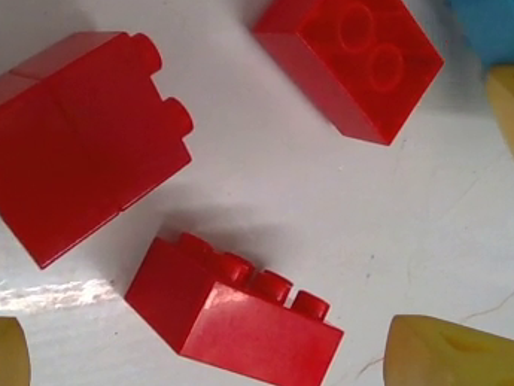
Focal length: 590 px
Question: For an observer opposite the camera and looking at it, does the small red lego @ [233, 312] appear to the left of the bigger red block @ [64, 142]?
Answer: yes

Question: If the small red lego @ [233, 312] slid steadily rightward across the picture while the bigger red block @ [64, 142] stayed put, would their side-to-side gap shrink at first?
Answer: no

